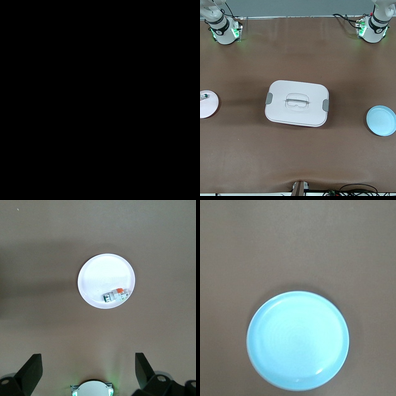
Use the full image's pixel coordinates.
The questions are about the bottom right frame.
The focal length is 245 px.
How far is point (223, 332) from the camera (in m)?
0.474
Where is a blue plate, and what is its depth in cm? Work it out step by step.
Pixel: (298, 340)
Endpoints: (256, 313), (340, 369)
Size in pixels = sqrt((340 - 256)**2 + (369 - 313)**2) = 101 px
Physical size ~ 18.6 cm
Distance = focal length * physical size / size in pixels = 245 * 18.6 / 101 = 45.1 cm
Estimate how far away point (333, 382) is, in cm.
47.9
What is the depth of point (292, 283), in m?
0.446
